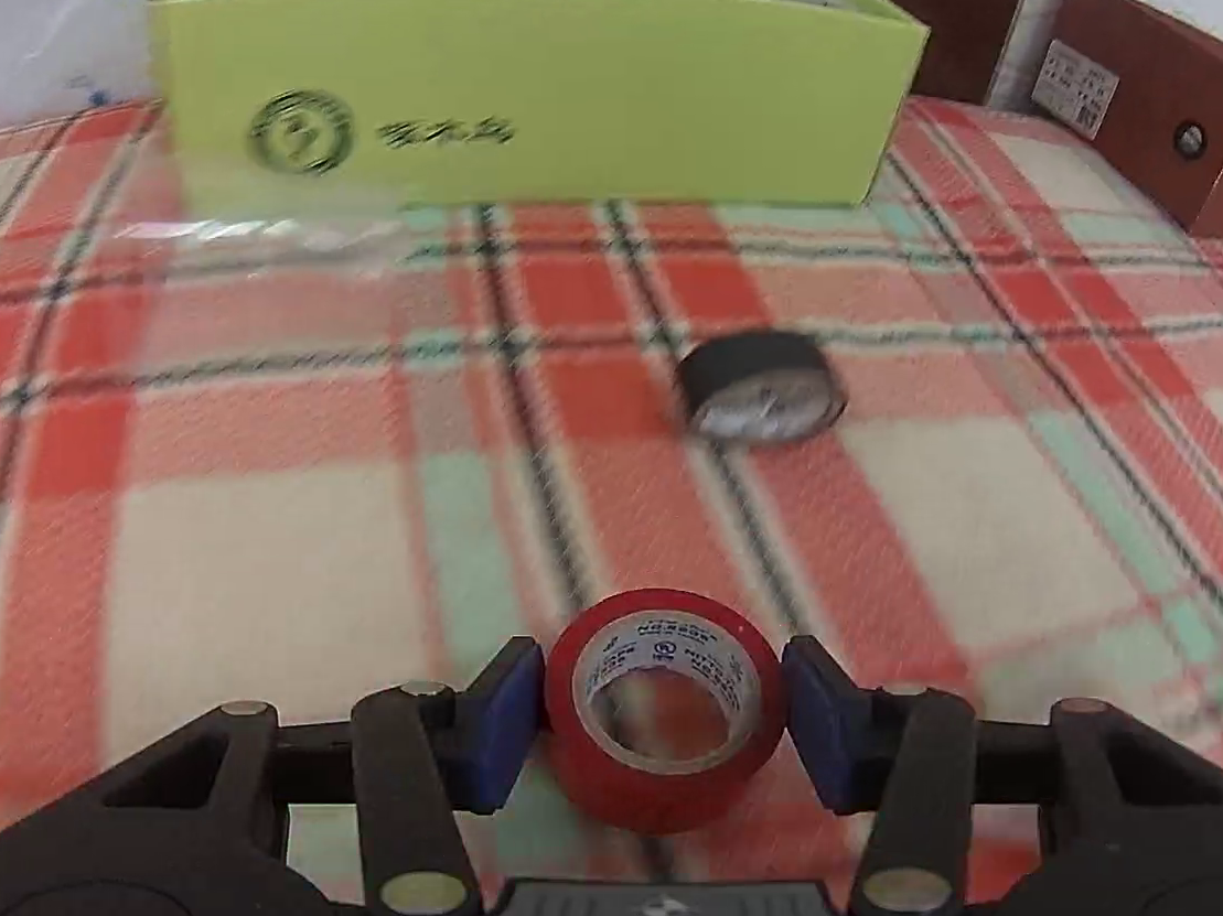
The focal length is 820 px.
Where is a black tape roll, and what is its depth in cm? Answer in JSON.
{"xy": [760, 385], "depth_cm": 21.5}
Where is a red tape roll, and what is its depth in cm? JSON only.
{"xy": [662, 719], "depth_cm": 15.7}
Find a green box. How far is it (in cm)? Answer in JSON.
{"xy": [542, 83], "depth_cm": 25.5}
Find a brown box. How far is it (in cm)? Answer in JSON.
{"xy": [1214, 133], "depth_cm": 38.0}
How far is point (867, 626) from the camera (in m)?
0.197
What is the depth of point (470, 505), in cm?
19.8
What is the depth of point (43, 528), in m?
0.166
